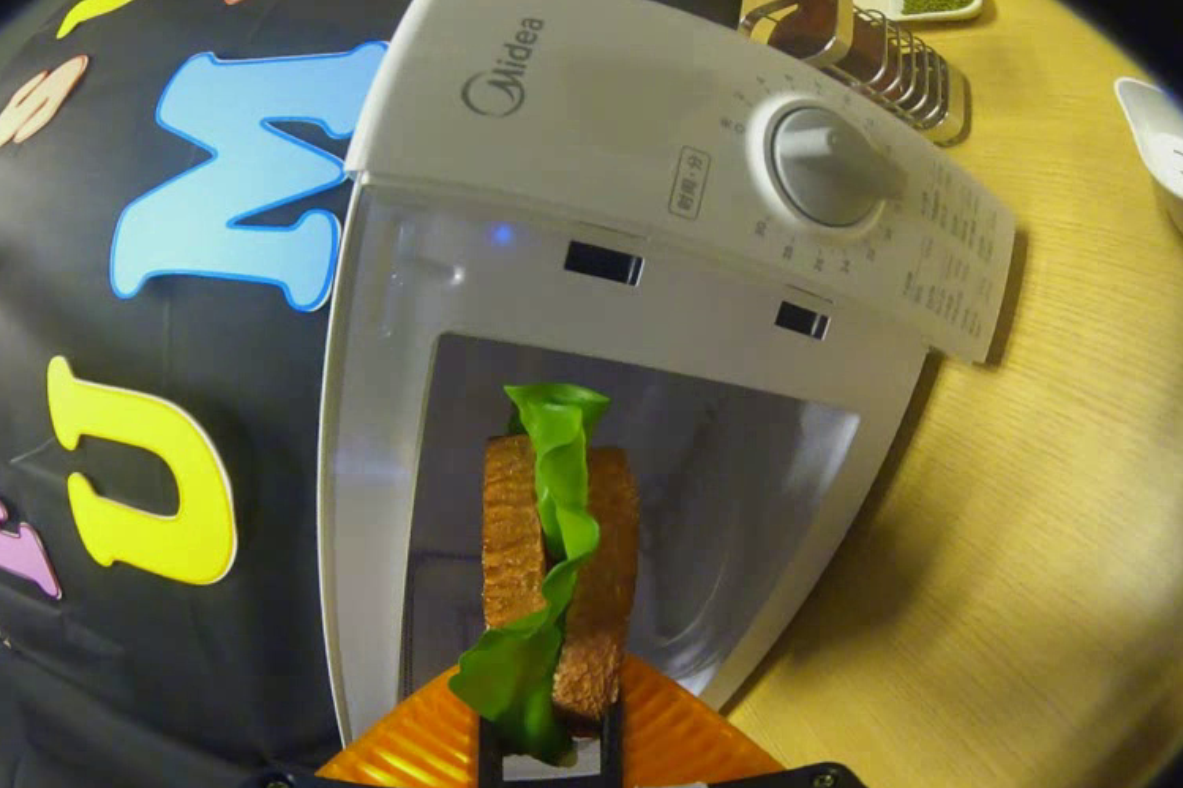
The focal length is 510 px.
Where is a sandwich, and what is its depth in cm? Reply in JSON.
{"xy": [559, 496], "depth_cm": 12.3}
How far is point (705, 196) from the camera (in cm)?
9.8
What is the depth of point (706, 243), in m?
0.104
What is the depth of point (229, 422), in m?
0.463
